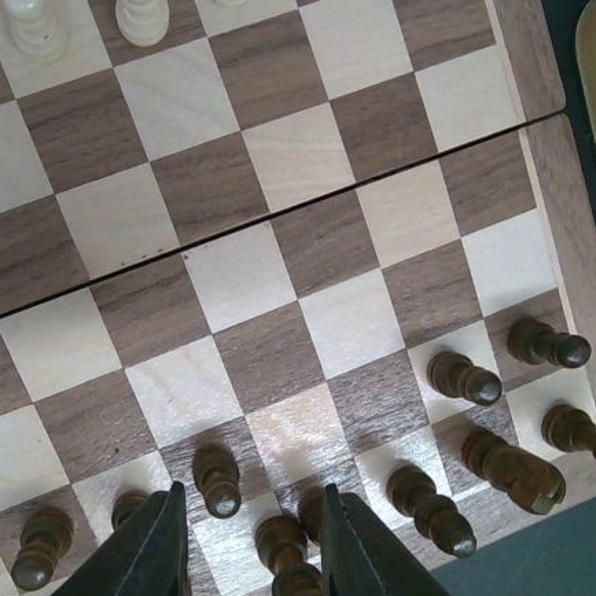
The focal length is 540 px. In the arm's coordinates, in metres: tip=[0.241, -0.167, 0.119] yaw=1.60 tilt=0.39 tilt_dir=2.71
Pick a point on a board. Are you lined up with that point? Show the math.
Board: pixel (276, 342)
Where the gripper would land: (211, 408)
Gap right in the picture ≈ 0.022 m
Gap up in the picture ≈ 0.021 m
Picture right, in the arm's axes = (cos(yaw), sin(yaw)) = (cos(1.60), sin(1.60)) = (-0.029, 1.000)
Picture up, in the arm's axes = (-sin(yaw), cos(yaw)) = (-1.000, -0.029)
Move = gap right × picture right + gap up × picture up = 0.022 × (-0.029, 1.000) + 0.021 × (-1.000, -0.029) = (-0.022, 0.021) m
New position = tip + move = (0.241, -0.167) + (-0.022, 0.021) = (0.219, -0.146) m
Distance to move = √((-0.022)² + 0.021²) = 0.030 m
Lined up (within 0.02 m)? 0.030 ≥ 0.02, so no
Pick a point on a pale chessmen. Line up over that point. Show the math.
Pale chessmen: pixel (39, 33)
Where the gripper would land: (211, 408)
Gap right in the picture ≈ -0.048 m
Gap up in the picture ≈ 0.109 m
Picture right, in the arm's axes = (cos(yaw), sin(yaw)) = (cos(1.60), sin(1.60)) = (-0.029, 1.000)
Picture up, in the arm's axes = (-sin(yaw), cos(yaw)) = (-1.000, -0.029)
Move = gap right × picture right + gap up × picture up = -0.048 × (-0.029, 1.000) + 0.109 × (-1.000, -0.029) = (-0.108, -0.051) m
New position = tip + move = (0.241, -0.167) + (-0.108, -0.051) = (0.133, -0.218) m
Distance to move = √((-0.108)² + (-0.051)²) = 0.119 m
Already lined up (within 0.02 m)? 0.119 ≥ 0.02, so no
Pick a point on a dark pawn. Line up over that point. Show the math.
Dark pawn: pixel (411, 488)
Where the gripper would land: (211, 408)
Gap right in the picture ≈ 0.067 m
Gap up in the picture ≈ -0.029 m
Picture right, in the arm's axes = (cos(yaw), sin(yaw)) = (cos(1.60), sin(1.60)) = (-0.029, 1.000)
Picture up, in the arm's axes = (-sin(yaw), cos(yaw)) = (-1.000, -0.029)
Move = gap right × picture right + gap up × picture up = 0.067 × (-0.029, 1.000) + (-0.029) × (-1.000, -0.029) = (0.027, 0.068) m
New position = tip + move = (0.241, -0.167) + (0.027, 0.068) = (0.268, -0.099) m
Distance to move = √(0.027² + 0.068²) = 0.073 m
Already lined up (within 0.02 m)? 0.073 ≥ 0.02, so no
